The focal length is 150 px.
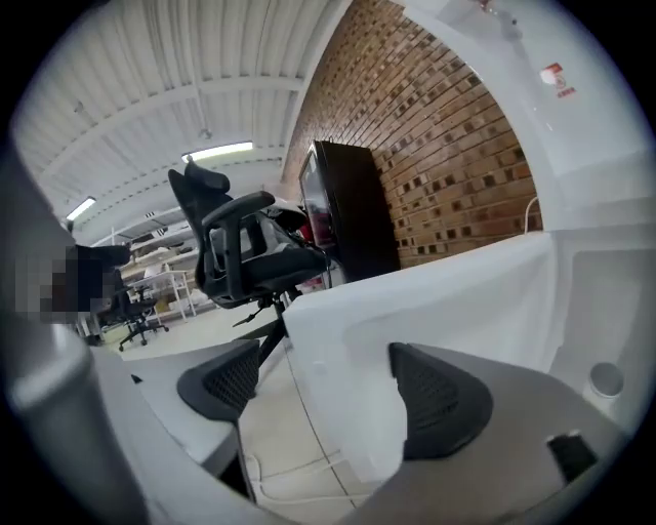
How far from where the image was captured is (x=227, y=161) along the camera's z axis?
8.247 feet

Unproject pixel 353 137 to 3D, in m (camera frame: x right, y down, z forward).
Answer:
(0.179, -0.974, 0.979)

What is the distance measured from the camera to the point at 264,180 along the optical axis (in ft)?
10.301

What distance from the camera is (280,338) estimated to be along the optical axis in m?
0.651

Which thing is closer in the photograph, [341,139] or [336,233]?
[336,233]

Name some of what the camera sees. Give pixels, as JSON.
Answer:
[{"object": "door", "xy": [431, 298]}]

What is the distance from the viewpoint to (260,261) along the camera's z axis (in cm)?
45.6

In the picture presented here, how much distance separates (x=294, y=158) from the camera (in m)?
2.200

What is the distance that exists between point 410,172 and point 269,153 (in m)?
3.209

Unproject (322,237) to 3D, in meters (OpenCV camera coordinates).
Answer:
(-0.045, -0.169, 0.928)

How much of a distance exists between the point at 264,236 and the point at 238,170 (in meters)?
3.495

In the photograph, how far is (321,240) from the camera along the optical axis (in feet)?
3.118

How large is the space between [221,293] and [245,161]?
3470 mm

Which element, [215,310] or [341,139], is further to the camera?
[215,310]

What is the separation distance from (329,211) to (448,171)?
0.603 metres

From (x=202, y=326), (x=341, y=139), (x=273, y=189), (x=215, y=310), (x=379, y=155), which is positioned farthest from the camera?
(x=273, y=189)

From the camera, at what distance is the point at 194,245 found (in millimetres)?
2200

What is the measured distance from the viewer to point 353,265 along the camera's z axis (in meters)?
0.797
